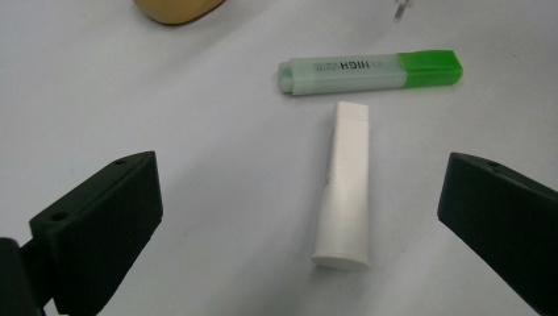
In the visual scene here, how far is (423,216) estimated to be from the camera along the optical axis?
0.157 metres

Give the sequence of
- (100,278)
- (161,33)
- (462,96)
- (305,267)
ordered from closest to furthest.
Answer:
1. (100,278)
2. (305,267)
3. (462,96)
4. (161,33)

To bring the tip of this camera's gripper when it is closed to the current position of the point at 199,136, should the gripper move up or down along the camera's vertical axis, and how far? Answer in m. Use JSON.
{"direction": "up", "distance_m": 0.021}

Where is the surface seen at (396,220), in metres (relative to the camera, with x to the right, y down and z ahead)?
(0.064, 0.034, 0.155)

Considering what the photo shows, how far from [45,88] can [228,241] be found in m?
0.168

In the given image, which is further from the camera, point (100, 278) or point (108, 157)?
point (108, 157)

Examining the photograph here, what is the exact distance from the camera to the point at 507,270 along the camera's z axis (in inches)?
2.48

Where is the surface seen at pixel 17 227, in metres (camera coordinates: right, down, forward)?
(-0.139, 0.037, 0.151)

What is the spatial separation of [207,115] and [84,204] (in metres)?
0.129

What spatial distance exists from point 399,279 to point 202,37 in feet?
0.684

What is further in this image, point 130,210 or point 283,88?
point 283,88

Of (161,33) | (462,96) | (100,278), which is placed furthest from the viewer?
(161,33)

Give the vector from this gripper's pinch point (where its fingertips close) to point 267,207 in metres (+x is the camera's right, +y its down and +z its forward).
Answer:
(-0.016, 0.020, 0.045)

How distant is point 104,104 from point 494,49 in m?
0.285

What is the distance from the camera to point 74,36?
0.218 meters

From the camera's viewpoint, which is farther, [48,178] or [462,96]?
[462,96]

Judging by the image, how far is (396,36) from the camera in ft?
0.725

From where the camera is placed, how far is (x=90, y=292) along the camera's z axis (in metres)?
0.062

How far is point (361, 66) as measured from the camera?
0.615 ft

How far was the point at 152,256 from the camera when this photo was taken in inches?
5.73

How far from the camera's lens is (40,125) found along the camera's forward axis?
7.10 inches

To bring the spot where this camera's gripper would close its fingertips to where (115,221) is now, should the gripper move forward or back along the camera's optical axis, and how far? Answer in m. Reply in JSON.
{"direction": "back", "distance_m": 0.043}

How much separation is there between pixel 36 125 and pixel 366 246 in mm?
210

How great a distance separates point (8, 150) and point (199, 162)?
0.383 ft

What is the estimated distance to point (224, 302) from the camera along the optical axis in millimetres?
137

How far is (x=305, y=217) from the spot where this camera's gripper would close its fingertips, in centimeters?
4.9

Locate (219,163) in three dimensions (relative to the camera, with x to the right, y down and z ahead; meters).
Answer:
(-0.036, 0.003, 0.170)
